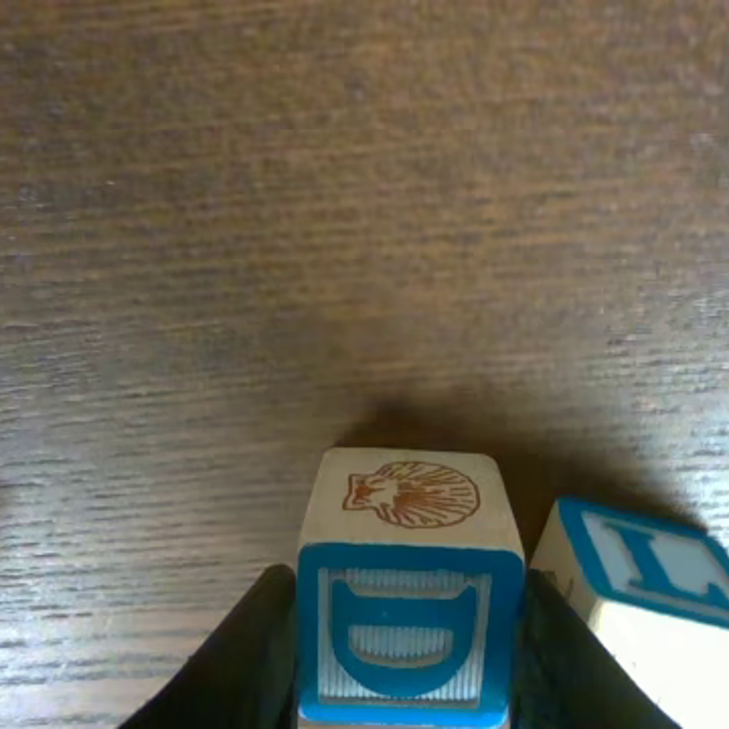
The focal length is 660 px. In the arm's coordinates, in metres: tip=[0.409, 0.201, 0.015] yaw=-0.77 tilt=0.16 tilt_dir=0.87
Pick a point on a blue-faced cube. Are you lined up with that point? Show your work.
Blue-faced cube: at (412, 565)
Spot straight below the gripper: (401, 603)
Error right in the picture: about 0.002 m
Error up in the picture: about 0.012 m
Picture right, in the arm's axes = (cos(yaw), sin(yaw)) = (cos(-0.77), sin(-0.77)) = (0.718, -0.696)
Picture up, in the arm's axes = (-sin(yaw), cos(yaw)) = (0.696, 0.718)
Move = error right * picture right + error up * picture up = 0.002 * (0.718, -0.696) + 0.012 * (0.696, 0.718) = (0.010, 0.007) m
New position = tip + move = (0.409, 0.201) + (0.010, 0.007) = (0.419, 0.208) m
Length of the move = sqrt(0.010^2 + 0.007^2) = 0.012 m
Lined up (within 0.02 m)? 0.012 < 0.02, so yes
